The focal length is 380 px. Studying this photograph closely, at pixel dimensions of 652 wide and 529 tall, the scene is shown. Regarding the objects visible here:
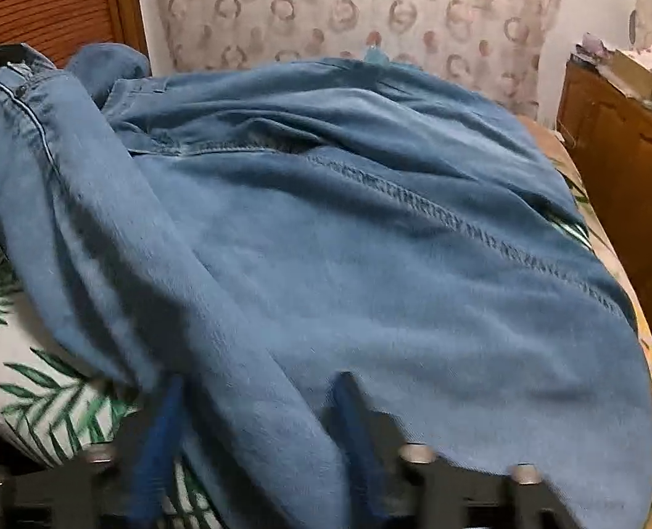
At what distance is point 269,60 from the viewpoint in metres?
1.935

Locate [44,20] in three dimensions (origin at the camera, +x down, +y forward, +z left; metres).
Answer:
(-0.801, 0.764, 0.810)

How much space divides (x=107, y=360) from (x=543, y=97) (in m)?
2.298

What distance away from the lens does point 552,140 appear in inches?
48.65

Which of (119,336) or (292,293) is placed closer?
(119,336)

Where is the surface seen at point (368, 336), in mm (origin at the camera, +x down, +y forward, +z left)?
(24, 129, -15)

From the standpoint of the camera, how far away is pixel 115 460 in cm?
6.4

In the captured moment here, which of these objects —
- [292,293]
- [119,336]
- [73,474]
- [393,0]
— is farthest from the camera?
[393,0]

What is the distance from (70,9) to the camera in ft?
2.805

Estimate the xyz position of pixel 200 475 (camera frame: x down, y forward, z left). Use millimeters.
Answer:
(59, 90, 33)

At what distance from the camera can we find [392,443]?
0.264 ft

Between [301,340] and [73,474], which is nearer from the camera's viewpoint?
[73,474]

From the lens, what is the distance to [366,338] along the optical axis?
12.8cm

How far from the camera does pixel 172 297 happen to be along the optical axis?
0.103 metres

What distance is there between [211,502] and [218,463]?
0.46 inches

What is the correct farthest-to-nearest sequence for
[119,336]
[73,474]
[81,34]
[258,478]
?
1. [81,34]
2. [119,336]
3. [258,478]
4. [73,474]

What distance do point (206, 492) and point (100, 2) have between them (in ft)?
5.088

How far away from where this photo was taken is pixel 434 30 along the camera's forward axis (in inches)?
66.38

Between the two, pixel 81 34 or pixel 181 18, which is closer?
pixel 81 34

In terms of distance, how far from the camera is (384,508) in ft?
0.201

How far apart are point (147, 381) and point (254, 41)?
2.204 m

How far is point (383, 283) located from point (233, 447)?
0.086 m

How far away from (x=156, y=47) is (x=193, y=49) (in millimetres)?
262
